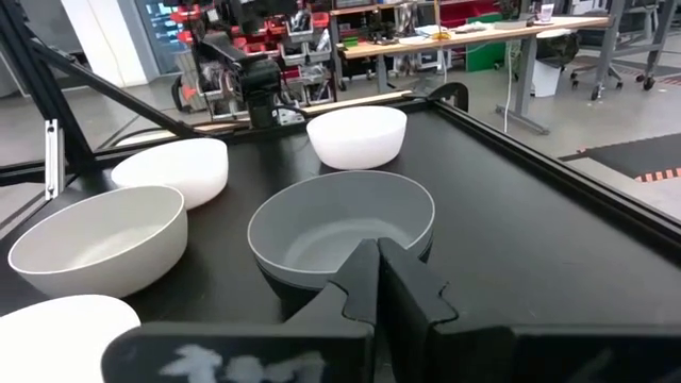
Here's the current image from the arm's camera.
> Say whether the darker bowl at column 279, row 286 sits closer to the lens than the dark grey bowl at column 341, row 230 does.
Yes
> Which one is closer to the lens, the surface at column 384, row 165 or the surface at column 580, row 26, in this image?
surface at column 384, row 165
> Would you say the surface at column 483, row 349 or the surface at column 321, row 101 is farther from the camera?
surface at column 321, row 101
